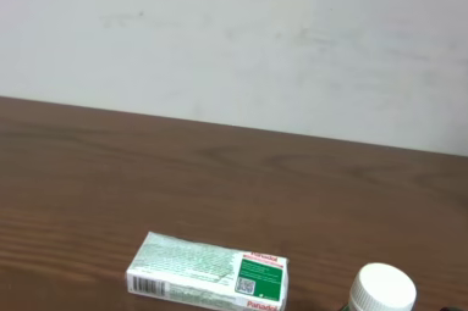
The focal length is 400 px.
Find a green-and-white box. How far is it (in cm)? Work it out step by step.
Location: (209, 276)
Edges: (132, 262), (286, 290)
Size in the image = √((286 − 132)² + (290 − 262)²) = 157 px
Actual size ≈ 12.2 cm
Distance from the camera = focal length × actual size ÷ size in the image = 400 × 12.2 ÷ 157 = 31.1 cm
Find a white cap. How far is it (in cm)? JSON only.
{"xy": [383, 296], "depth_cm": 19.5}
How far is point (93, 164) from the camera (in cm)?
48.3
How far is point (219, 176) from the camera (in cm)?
49.1
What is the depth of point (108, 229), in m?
0.380
